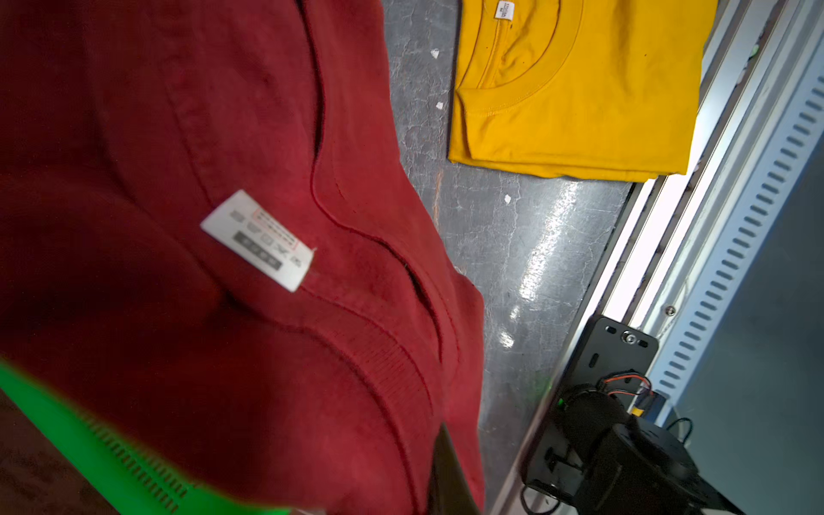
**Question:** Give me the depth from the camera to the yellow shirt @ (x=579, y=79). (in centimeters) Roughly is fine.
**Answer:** 28 cm

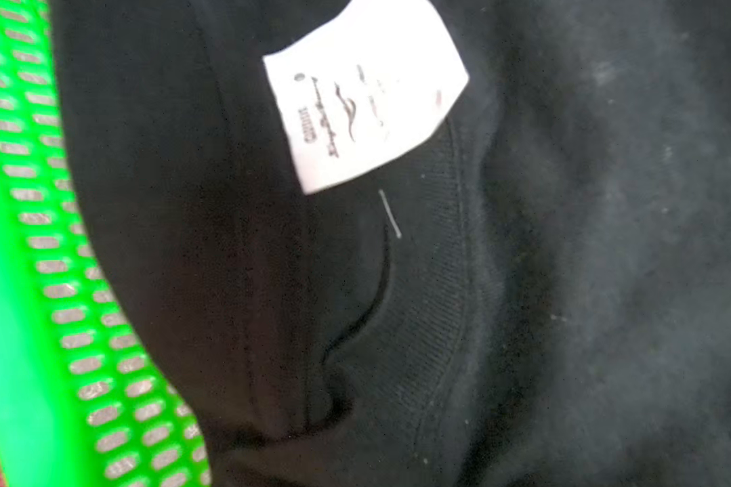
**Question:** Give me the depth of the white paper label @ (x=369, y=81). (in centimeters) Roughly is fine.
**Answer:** 11 cm

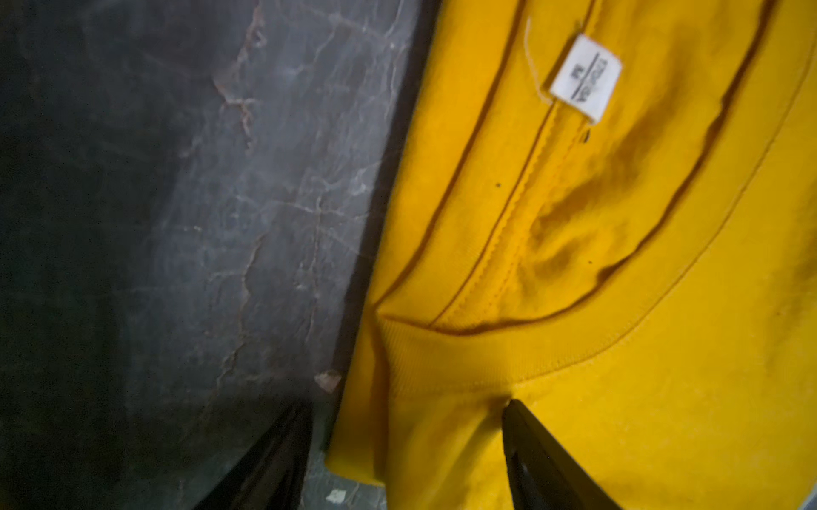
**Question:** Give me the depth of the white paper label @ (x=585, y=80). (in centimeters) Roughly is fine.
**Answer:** 7 cm

